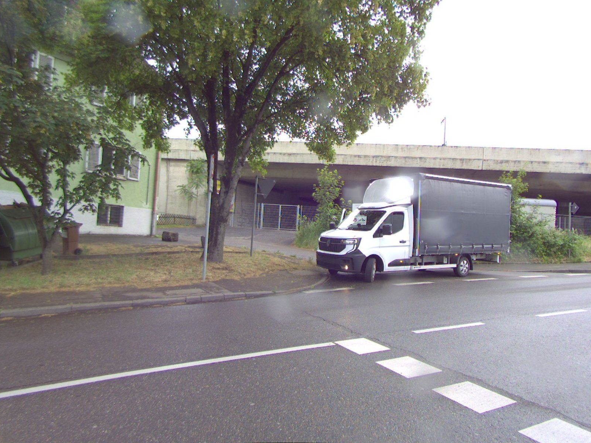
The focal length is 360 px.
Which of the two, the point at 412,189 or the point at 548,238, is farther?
the point at 548,238

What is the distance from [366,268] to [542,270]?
9.39 metres

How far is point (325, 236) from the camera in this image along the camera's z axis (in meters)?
11.1

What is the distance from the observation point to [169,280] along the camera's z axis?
8.96 meters

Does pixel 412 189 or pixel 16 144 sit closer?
pixel 16 144

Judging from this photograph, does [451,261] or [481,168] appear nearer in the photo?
[451,261]

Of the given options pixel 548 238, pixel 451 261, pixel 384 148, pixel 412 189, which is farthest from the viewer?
pixel 384 148

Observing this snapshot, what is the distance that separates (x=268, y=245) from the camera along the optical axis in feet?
62.6

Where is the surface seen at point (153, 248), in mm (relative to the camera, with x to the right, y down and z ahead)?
(-4954, 891, 12572)

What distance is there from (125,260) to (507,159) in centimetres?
2871

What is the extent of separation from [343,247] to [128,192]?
11601mm

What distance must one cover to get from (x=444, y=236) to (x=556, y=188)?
2644 centimetres

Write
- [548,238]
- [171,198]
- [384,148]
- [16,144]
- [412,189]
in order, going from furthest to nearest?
[171,198] → [384,148] → [548,238] → [412,189] → [16,144]

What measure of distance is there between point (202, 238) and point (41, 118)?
4.36 meters

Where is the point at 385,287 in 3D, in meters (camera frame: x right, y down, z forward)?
(2.73, 1.93, 11.06)

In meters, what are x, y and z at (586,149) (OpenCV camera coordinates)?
(22.11, -5.24, 28.06)

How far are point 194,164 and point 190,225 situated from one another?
5.93 metres

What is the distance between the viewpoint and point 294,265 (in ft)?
39.7

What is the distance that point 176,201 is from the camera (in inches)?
1270

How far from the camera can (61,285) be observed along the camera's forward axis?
7.81 m

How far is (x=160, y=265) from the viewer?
1021 cm

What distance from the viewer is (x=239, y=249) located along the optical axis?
44.7 feet

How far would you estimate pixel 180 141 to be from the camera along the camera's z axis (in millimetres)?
31998
